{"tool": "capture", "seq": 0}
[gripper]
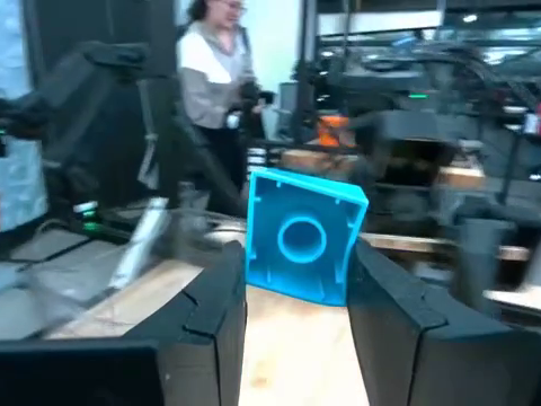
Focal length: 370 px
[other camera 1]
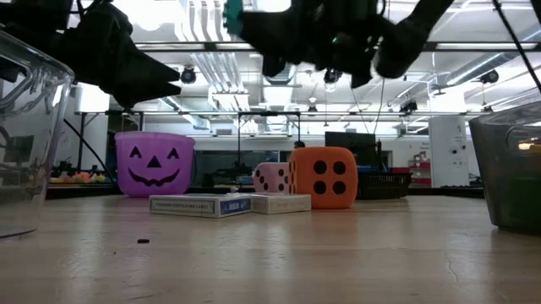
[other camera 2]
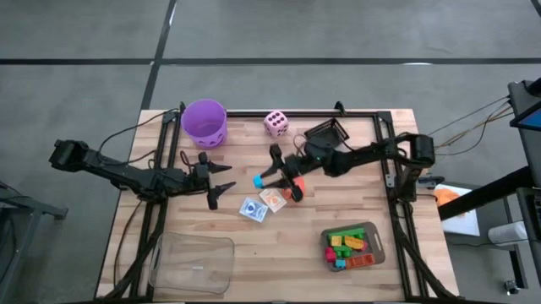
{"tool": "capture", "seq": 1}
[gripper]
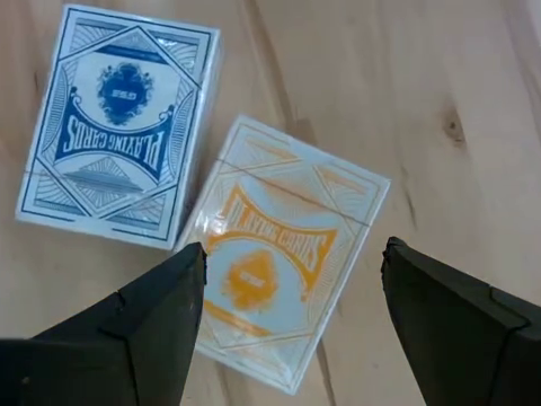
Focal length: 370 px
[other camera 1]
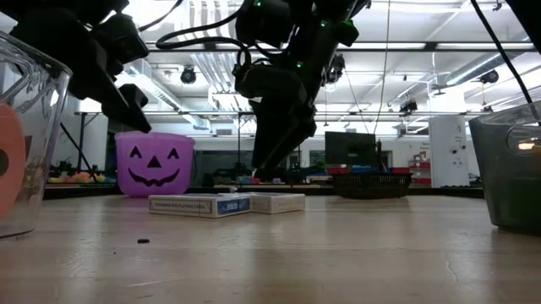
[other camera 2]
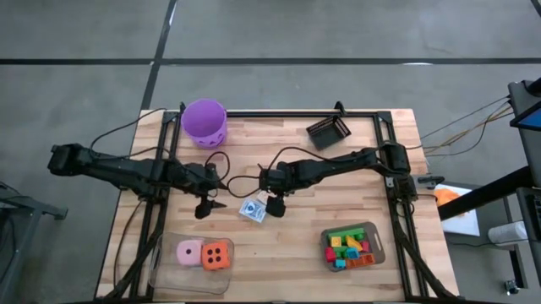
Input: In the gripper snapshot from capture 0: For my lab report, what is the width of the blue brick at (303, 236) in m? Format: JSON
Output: {"answer_m": 0.029}
